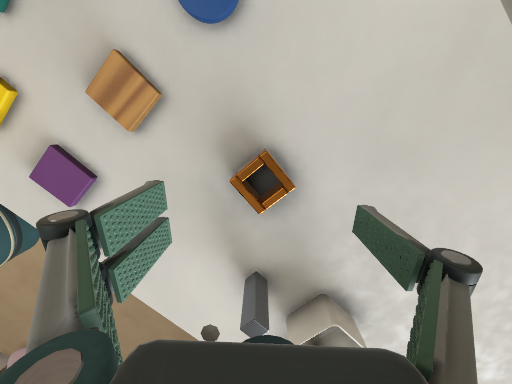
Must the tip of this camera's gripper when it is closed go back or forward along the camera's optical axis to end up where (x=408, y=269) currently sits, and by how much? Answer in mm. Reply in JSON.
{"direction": "back", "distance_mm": 63}

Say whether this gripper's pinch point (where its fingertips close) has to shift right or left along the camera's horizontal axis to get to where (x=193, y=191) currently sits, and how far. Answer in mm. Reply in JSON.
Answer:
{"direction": "left", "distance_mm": 81}

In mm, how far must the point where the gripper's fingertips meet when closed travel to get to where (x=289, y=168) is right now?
83

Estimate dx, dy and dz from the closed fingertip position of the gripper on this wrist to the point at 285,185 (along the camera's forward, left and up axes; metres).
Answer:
(0.037, -0.027, 0.028)

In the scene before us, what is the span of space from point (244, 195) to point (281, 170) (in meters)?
0.048

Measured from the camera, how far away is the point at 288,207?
0.247 meters

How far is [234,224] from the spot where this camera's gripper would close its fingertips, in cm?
9.1

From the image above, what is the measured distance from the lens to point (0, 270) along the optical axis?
58.11 inches

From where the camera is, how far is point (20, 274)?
1.484m

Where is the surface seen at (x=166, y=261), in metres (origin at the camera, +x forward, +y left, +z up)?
(0.279, 0.127, -0.098)

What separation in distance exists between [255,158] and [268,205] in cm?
5.4

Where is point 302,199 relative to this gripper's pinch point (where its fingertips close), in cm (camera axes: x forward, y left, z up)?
(6.9, -5.3, 1.2)

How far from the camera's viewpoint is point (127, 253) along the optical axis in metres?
0.127

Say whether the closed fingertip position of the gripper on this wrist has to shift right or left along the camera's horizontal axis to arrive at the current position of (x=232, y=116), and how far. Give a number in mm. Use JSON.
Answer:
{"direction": "left", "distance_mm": 30}

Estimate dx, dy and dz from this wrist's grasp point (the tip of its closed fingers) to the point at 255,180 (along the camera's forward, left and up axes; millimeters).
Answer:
(63, 5, 35)

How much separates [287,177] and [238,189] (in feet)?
0.177

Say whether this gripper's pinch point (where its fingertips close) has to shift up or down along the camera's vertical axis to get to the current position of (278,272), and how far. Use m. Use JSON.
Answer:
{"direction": "down", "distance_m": 0.093}

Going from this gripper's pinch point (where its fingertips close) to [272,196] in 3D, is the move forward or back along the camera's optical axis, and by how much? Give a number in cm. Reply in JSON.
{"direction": "forward", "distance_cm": 4.1}

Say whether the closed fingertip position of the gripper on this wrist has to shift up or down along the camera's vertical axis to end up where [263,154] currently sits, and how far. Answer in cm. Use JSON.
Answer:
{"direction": "up", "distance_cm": 5.9}

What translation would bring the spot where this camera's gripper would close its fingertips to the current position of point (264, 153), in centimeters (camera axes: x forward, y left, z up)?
(2.6, -0.5, 6.0)
